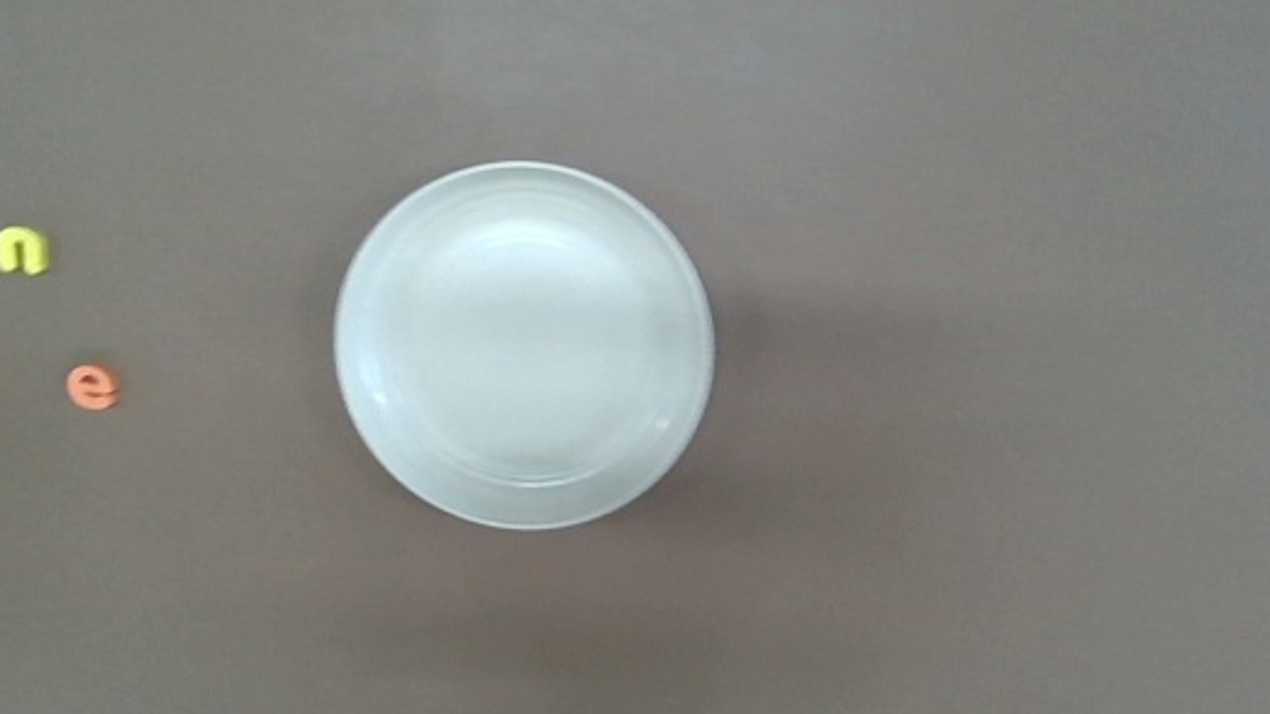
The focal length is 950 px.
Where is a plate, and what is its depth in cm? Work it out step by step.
Position in the image: (522, 313)
Edge pixels: (335, 344), (713, 344)
Span in the image = 713 - 335 = 378 px
Actual span ≈ 19.9 cm
Depth = focal length × actual span / span in the image = 950 × 19.9 / 378 = 50.0 cm
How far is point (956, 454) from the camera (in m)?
0.527
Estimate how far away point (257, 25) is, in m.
0.482
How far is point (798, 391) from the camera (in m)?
0.521
